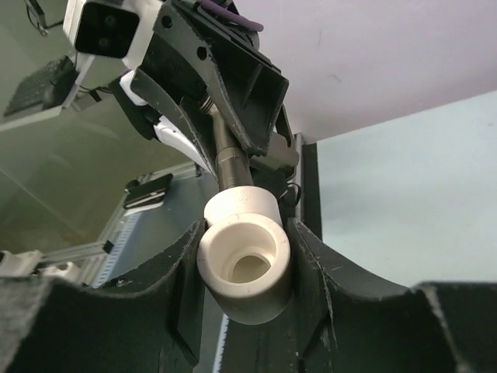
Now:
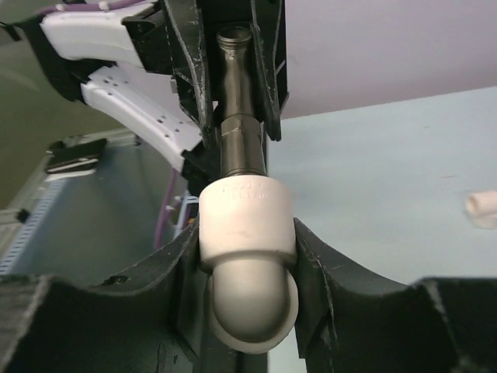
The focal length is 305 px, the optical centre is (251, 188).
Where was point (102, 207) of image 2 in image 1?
[171, 234]
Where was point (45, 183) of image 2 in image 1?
[124, 217]
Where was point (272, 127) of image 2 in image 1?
moved
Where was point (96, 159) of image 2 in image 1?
[164, 193]
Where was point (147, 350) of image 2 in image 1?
on the gripper
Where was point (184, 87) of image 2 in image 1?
moved
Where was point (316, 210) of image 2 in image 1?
[371, 223]
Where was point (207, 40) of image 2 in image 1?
moved
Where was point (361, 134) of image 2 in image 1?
[415, 141]
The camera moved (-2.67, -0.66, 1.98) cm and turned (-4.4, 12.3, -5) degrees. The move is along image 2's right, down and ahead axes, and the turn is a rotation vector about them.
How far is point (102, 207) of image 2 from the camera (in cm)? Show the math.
Same point in image 1: (171, 234)
Lens distortion: small
Without the rotation = (171, 234) rotated by (4.4, -12.3, 5) degrees = (94, 202)
Shift in x = 94 - 102 = -8 px, too small to triangulate
Estimated depth ≈ 64.4 cm
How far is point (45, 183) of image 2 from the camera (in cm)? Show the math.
Same point in image 1: (124, 217)
Lens distortion: small
Without the rotation = (124, 217) rotated by (4.4, -12.3, 5) degrees = (37, 180)
Shift in x = 37 - 45 = -8 px, too small to triangulate
Estimated depth ≈ 75.5 cm
